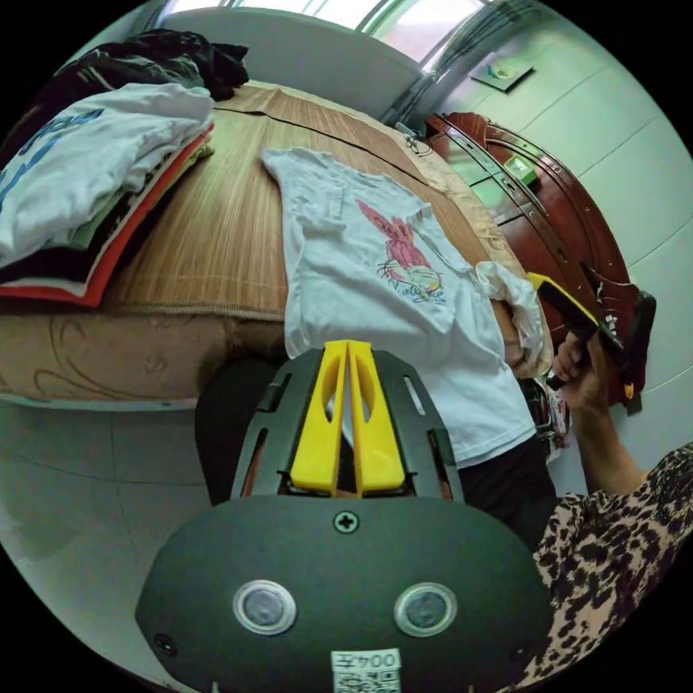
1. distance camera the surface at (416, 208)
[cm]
65.1 cm.
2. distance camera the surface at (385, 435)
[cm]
7.4 cm.
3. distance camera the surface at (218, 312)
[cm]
23.4 cm.
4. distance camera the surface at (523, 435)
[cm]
34.5 cm.
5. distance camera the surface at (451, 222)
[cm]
81.9 cm.
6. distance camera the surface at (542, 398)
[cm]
71.4 cm.
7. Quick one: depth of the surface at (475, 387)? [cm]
41.8 cm.
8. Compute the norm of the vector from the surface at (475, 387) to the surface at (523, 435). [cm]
14.8 cm.
